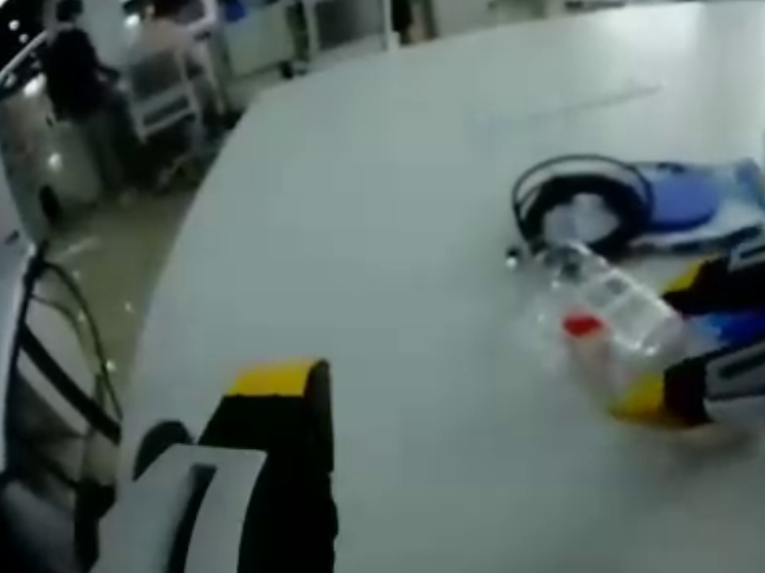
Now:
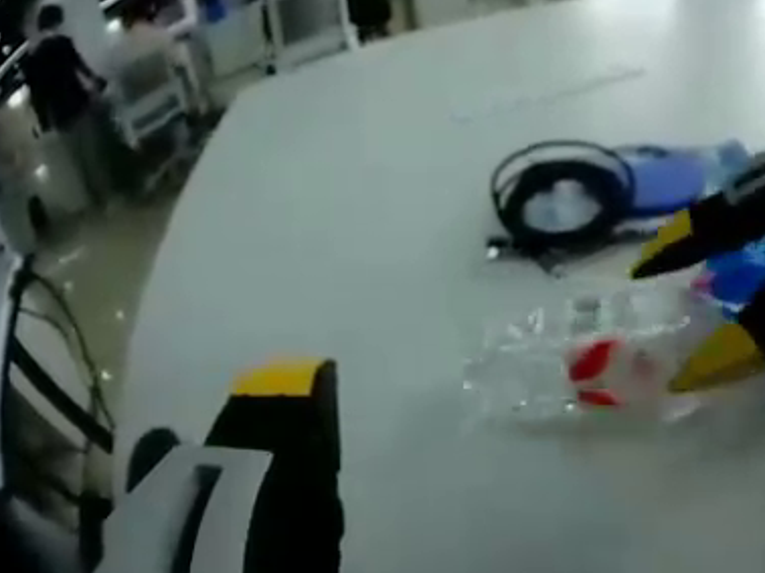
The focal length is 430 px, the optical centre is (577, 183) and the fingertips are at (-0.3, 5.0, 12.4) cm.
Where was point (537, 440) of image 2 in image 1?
[551, 448]
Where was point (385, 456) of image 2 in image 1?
[392, 459]
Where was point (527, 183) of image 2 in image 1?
[547, 195]
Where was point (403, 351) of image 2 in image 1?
[419, 355]
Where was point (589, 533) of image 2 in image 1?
[599, 541]
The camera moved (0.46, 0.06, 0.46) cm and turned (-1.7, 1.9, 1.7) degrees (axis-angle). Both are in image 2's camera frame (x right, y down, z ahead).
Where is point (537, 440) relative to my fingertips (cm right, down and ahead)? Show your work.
Match in image 1: (551, 448)
Lens distortion: too large to triangulate
Depth ~ 20.6 cm
Right of the camera ~ -2.2 cm
Down from the camera ~ 14.2 cm
Offset = (right, down, depth) - fingertips = (-2.2, 14.2, 20.6) - (-0.3, 5.0, 12.4) = (-1.9, 9.2, 8.2) cm
Would the fingertips close on that exact spot? no
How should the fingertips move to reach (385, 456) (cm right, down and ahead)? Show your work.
Match in image 1: (392, 459)
Lens distortion: too large to triangulate
Depth ~ 19.2 cm
Right of the camera ~ -11.0 cm
Down from the camera ~ 15.7 cm
Offset = (right, down, depth) - fingertips = (-11.0, 15.7, 19.2) - (-0.3, 5.0, 12.4) = (-10.7, 10.7, 6.8) cm
Would the fingertips close on that exact spot? no
